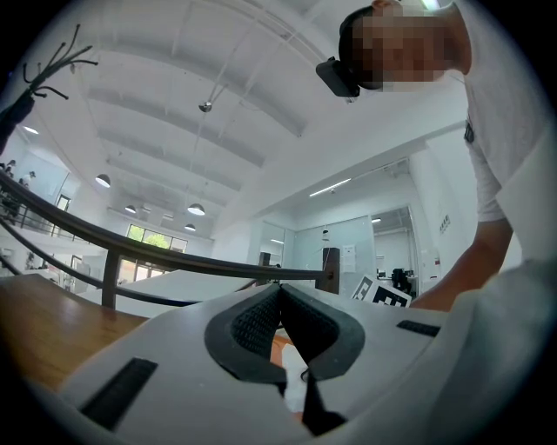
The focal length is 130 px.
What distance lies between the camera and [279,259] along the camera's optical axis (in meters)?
5.22

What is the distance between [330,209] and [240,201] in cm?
339.1

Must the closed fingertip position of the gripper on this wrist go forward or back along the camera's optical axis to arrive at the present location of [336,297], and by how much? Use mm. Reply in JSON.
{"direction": "back", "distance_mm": 30}

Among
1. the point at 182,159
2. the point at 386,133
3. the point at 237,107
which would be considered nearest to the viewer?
the point at 386,133

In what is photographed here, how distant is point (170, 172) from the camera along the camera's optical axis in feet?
13.83

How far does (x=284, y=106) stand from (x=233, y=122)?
1.36 meters

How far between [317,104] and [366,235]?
3.65 metres

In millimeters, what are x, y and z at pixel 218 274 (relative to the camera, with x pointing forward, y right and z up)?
(617, -318, -265)

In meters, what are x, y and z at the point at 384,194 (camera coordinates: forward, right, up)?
(3.243, 3.088, 0.856)

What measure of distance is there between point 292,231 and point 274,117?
4198 millimetres

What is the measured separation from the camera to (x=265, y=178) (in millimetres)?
3958

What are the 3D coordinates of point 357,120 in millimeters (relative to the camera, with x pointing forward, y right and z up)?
(1828, 1415, 1882)

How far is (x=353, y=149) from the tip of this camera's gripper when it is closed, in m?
2.40

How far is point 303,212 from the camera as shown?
5.43 m

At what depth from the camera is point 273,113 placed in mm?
2463

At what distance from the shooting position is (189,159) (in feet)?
12.98

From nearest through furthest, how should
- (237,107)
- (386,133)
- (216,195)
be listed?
(386,133), (237,107), (216,195)

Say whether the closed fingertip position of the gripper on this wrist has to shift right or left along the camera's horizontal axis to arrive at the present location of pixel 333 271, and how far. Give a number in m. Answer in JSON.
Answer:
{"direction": "right", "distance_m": 0.681}

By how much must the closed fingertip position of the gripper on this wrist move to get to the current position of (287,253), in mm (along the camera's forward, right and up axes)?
(5197, 319, -1195)

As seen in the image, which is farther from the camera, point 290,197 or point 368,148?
point 290,197

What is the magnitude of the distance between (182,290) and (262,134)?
396.4 centimetres

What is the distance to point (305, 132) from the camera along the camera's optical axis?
293.0 centimetres

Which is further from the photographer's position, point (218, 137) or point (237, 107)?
point (218, 137)

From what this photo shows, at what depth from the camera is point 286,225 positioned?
5.39 m

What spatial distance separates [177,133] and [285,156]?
3373 mm

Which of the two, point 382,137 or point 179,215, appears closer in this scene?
point 382,137

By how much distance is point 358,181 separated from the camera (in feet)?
12.77
